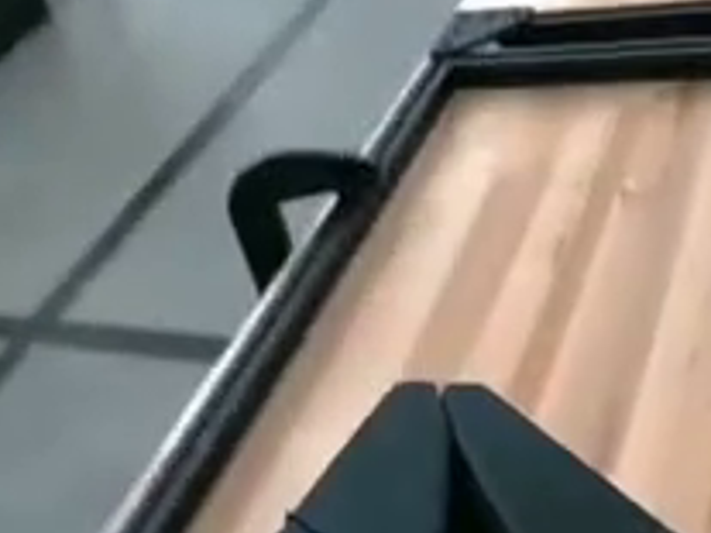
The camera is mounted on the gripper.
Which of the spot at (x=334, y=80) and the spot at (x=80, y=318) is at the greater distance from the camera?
the spot at (x=334, y=80)
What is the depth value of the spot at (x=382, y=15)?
3.02 m
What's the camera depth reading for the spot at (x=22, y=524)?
1.79 m
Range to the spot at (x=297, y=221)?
0.72 m
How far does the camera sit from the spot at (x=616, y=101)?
0.72 m
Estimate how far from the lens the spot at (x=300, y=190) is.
0.68 m
